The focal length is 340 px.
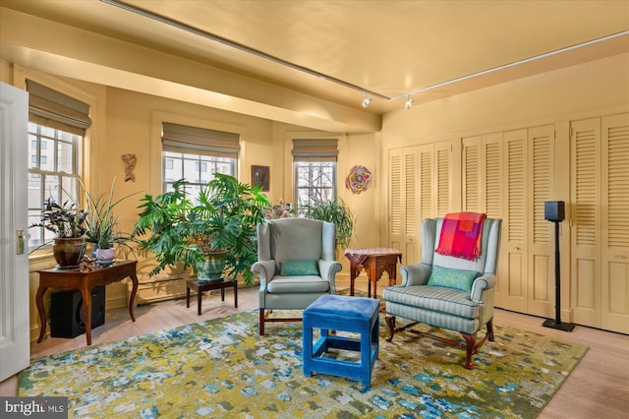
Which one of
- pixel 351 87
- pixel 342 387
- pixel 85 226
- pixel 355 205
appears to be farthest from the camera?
pixel 355 205

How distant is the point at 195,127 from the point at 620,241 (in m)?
5.05

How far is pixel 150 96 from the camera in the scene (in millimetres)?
4348

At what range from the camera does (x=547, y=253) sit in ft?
12.1

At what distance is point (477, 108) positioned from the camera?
13.9 ft

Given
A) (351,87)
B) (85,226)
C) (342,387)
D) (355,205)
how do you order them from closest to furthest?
(342,387), (85,226), (351,87), (355,205)

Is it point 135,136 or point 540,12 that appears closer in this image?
point 540,12

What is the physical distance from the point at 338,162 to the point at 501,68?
2.63 meters

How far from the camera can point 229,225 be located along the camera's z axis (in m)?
3.97

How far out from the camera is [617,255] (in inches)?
129

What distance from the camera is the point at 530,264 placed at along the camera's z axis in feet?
12.5

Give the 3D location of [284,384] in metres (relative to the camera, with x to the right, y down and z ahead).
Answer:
(-0.20, 1.17, 2.27)

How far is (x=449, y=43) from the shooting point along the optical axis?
3.08 m

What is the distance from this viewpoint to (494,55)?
3.31 metres

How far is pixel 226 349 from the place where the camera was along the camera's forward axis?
2.84 m

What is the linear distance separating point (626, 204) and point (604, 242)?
409mm

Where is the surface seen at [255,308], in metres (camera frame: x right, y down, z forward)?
(-0.71, 1.18, 4.05)

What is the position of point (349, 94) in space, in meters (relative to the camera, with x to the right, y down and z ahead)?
(0.46, -1.51, 4.46)

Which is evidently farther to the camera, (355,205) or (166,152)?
(355,205)

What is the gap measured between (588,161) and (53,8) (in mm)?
4903

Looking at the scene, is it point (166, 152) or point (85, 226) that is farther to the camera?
point (166, 152)

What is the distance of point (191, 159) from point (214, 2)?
2.71 metres

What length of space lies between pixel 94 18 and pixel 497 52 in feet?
11.5
